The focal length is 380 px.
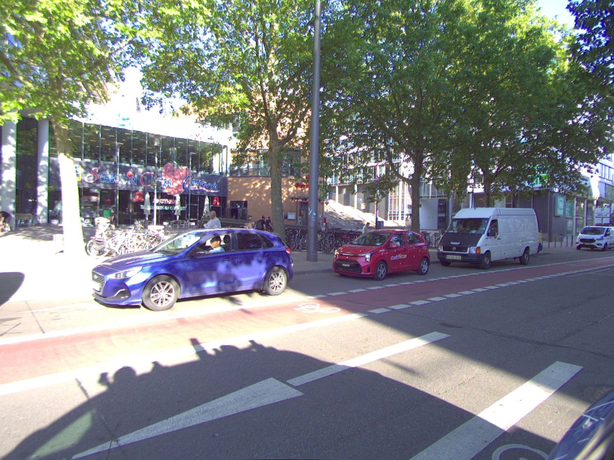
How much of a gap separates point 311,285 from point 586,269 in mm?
12109

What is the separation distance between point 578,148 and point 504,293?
24685mm

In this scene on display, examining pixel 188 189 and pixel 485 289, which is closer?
pixel 485 289

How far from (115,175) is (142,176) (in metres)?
2.70

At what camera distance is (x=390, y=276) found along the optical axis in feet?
39.3

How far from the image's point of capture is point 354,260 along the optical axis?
1148 cm

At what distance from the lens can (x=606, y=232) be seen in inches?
1262

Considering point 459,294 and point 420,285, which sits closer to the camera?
point 459,294

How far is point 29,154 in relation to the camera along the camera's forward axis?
32.7m

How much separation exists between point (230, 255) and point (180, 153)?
48.7 meters

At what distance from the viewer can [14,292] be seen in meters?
7.55

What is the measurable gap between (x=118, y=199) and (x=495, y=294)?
37.3 metres

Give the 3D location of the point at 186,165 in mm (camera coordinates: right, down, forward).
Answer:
(-13585, -6985, 42177)

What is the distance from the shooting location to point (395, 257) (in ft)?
38.7

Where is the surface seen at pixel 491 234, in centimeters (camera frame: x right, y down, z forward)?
(730, 16, 1553)

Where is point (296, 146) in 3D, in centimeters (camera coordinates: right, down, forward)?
(-49, -371, 1755)

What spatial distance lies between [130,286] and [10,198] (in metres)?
26.3

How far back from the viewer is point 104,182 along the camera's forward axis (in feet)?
121

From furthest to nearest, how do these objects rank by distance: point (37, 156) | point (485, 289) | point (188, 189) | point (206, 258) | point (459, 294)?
1. point (188, 189)
2. point (37, 156)
3. point (485, 289)
4. point (459, 294)
5. point (206, 258)

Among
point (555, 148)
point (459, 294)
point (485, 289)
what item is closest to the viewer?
point (459, 294)

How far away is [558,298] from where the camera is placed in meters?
8.64

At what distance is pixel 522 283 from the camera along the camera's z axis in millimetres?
10783

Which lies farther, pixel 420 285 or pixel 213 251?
pixel 420 285
